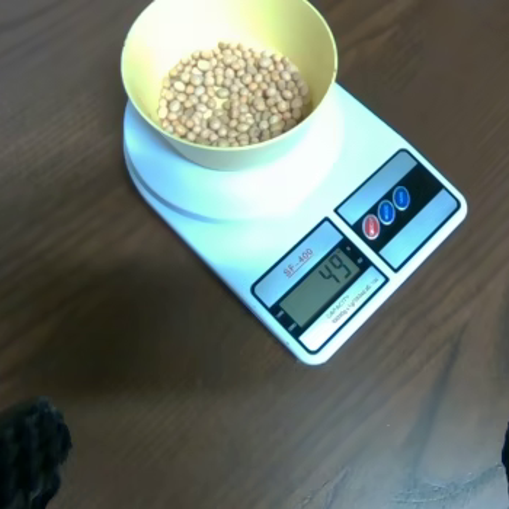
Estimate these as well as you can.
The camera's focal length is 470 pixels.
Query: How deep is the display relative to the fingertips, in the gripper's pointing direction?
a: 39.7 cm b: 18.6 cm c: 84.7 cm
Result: b
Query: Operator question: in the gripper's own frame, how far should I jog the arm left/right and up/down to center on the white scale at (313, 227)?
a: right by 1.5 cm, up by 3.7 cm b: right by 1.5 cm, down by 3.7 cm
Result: b
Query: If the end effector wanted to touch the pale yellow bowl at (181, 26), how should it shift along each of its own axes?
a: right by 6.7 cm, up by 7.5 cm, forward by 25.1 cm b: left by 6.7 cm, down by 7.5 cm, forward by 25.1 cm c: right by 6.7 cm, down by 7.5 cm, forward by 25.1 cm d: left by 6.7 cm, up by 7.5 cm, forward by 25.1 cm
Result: d
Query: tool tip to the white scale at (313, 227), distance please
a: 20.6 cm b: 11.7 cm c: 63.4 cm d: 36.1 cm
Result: a
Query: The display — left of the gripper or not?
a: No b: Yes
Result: a
